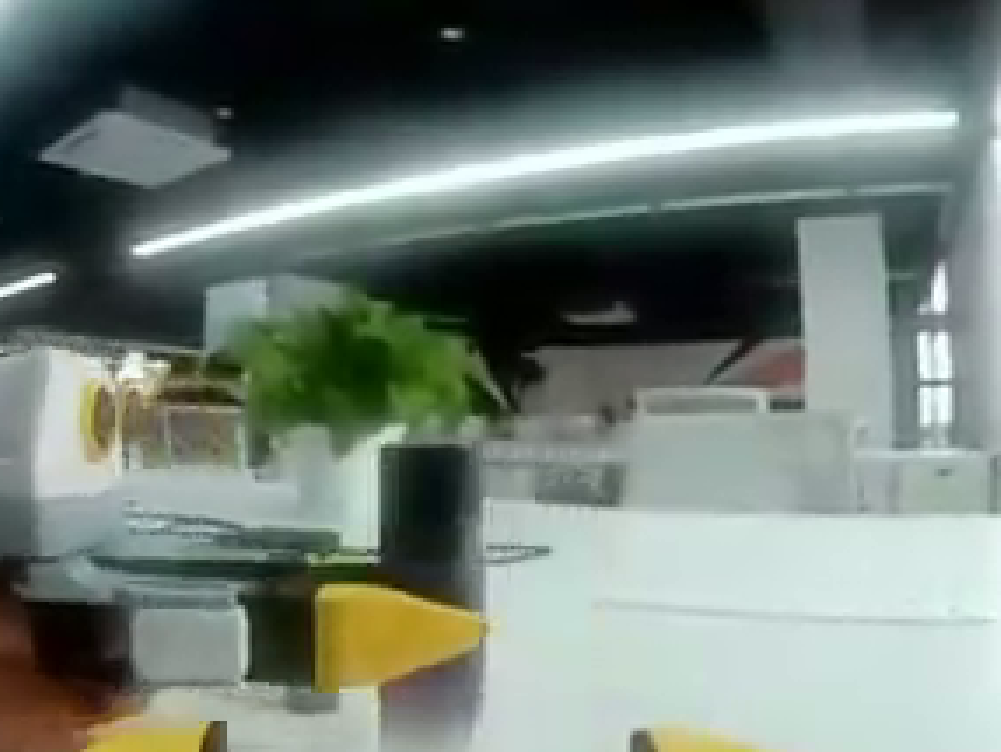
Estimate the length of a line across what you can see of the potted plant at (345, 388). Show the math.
Real size ≈ 26.2 cm
Edges: (284, 468), (404, 313)
Apparent size = √((404 − 284)² + (468 − 313)²) = 196 px
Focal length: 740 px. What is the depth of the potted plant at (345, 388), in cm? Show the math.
Distance from the camera = focal length × real size / apparent size = 740 × 26.2 / 196 = 98.9 cm
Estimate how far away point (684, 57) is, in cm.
313.6
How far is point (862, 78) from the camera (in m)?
3.071
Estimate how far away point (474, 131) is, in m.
3.865
